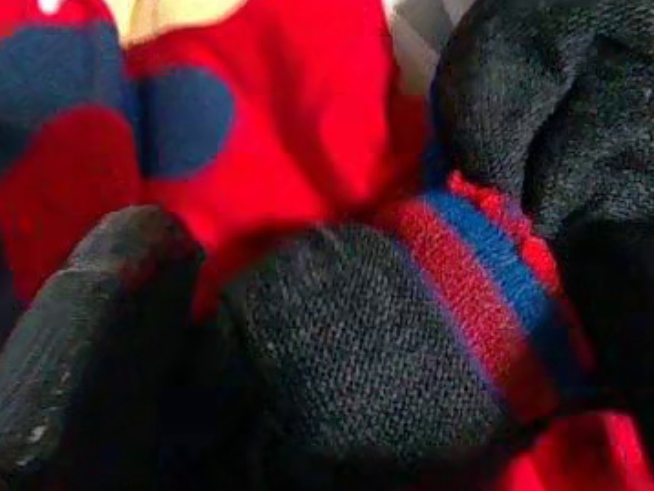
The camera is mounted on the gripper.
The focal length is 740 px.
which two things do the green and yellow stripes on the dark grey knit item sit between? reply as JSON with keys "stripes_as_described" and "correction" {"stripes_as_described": false, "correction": "the stripes are red and blue, not green and yellow; they run between two dark grey knit sections"}
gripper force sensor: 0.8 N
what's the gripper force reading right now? The gripper force sensor reads 0.8 N.
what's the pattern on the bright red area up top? big dark blue rounded spots
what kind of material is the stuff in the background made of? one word Fabric
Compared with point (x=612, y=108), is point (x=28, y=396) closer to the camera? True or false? true
